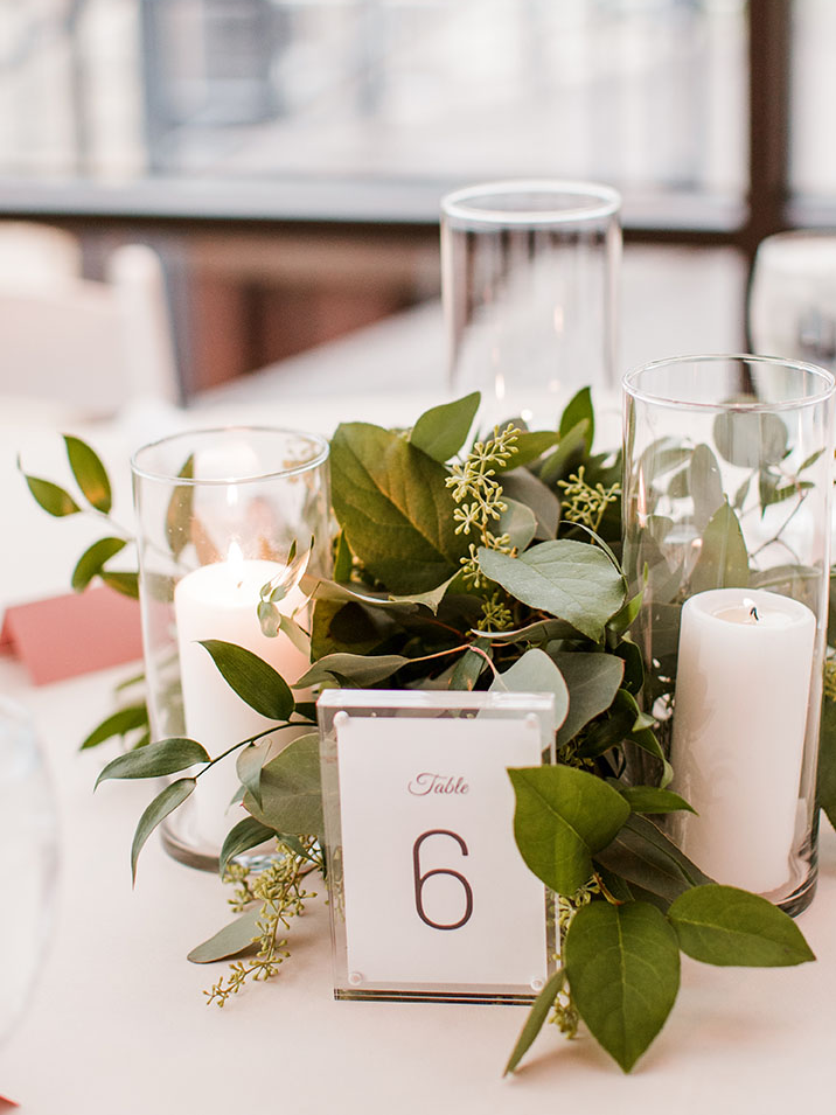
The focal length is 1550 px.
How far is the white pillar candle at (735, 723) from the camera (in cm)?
64.5
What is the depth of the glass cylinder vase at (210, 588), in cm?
71.4
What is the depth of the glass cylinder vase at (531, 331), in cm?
104.0
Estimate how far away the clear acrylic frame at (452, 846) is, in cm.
60.4
